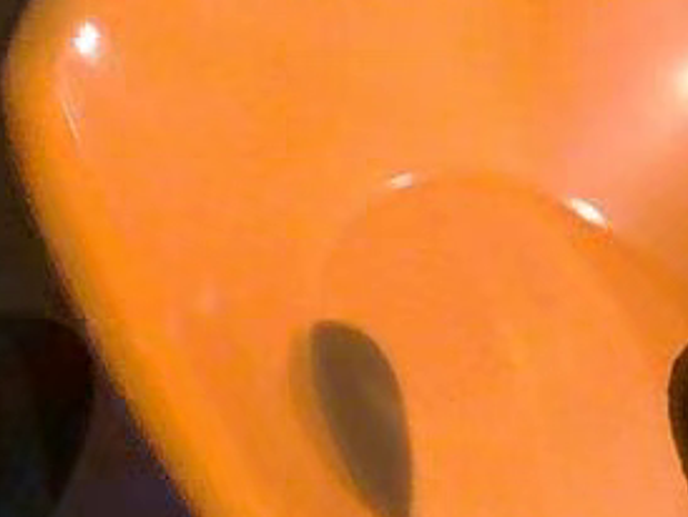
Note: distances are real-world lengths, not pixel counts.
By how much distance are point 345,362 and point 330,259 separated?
0.74 inches

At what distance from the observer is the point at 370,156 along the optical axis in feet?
0.60

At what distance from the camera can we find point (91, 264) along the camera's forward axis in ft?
0.28

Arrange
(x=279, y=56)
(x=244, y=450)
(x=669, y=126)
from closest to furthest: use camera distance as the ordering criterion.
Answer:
(x=244, y=450), (x=279, y=56), (x=669, y=126)

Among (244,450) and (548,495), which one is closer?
(244,450)

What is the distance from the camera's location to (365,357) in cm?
16.8

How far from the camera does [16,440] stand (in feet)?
0.29

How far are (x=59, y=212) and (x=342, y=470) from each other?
0.250 ft

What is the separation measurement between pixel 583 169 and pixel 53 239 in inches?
5.47

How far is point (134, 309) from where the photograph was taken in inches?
3.36

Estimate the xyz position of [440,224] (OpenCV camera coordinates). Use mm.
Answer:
(18, -6, 191)

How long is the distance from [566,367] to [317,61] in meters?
0.07

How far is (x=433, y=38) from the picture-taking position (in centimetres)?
18.5

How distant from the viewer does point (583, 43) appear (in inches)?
7.87

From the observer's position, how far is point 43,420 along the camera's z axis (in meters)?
0.10

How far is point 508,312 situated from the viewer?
188 mm

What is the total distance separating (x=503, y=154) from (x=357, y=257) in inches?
1.70

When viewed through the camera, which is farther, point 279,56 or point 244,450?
point 279,56

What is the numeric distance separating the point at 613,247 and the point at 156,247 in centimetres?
13.3

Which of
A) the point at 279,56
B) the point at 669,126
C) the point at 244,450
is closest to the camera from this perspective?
the point at 244,450

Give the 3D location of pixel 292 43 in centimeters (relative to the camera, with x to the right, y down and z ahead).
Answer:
(-0.8, -3.2, 15.5)

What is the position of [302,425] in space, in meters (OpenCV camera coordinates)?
(-0.006, 0.025, 0.152)

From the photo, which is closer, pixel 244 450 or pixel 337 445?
pixel 244 450
